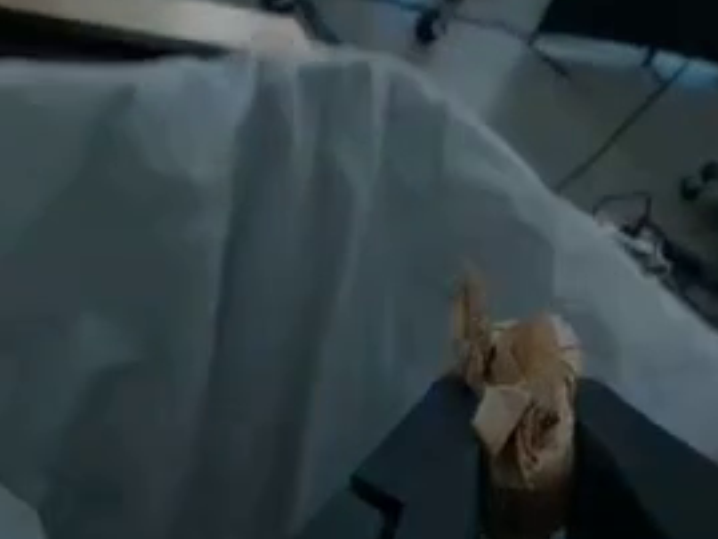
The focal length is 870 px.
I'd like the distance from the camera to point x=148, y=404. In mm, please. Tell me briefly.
Point x=148, y=404 sits 222 mm from the camera.

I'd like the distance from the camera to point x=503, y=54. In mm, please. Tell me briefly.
Point x=503, y=54 sits 2993 mm from the camera.

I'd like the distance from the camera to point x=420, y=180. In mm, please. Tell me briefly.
Point x=420, y=180 sits 233 mm from the camera.

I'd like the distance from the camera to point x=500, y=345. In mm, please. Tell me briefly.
Point x=500, y=345 sits 104 mm from the camera.

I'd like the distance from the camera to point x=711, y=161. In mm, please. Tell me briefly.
Point x=711, y=161 sits 2822 mm from the camera.

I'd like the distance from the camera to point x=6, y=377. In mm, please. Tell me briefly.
Point x=6, y=377 sits 203 mm from the camera.

